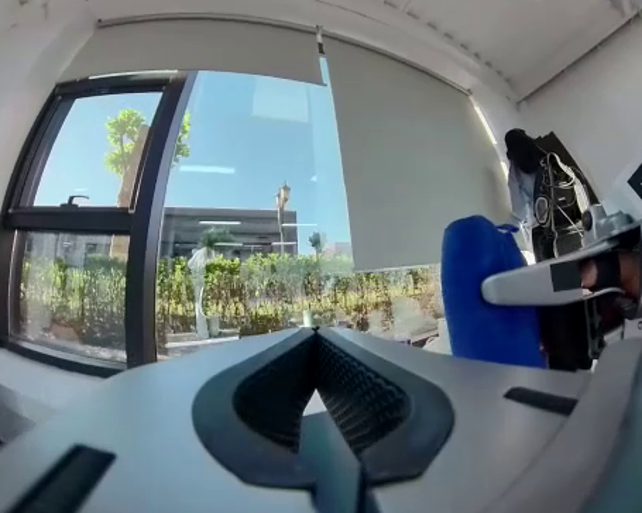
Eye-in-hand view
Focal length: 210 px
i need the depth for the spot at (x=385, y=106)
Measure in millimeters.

Approximately 1180 mm.

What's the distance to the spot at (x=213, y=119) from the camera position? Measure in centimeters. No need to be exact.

Around 97 cm.

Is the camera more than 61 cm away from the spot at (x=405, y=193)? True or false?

True.

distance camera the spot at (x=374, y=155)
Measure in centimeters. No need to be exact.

The camera is 107 cm from the spot at (x=374, y=155).

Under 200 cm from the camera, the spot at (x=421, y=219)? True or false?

True.

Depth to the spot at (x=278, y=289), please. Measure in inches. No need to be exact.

The camera is 38 in from the spot at (x=278, y=289).

